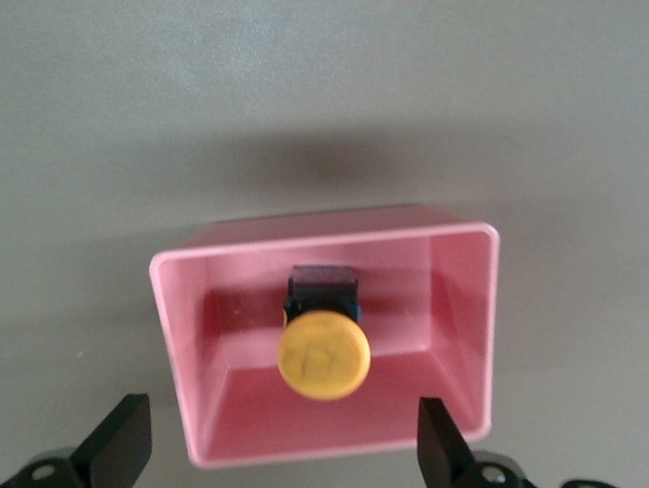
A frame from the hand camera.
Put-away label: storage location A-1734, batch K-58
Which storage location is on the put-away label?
Location A-1734

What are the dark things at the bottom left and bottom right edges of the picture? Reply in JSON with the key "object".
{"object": "gripper fingers"}

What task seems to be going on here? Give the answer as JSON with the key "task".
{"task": "picking up an item from a bin or placing it there"}

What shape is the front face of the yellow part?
The front face of the yellow part is round.

closest to cam between the pink bin at column 328, row 232 and the surface at column 67, row 182?
the pink bin at column 328, row 232

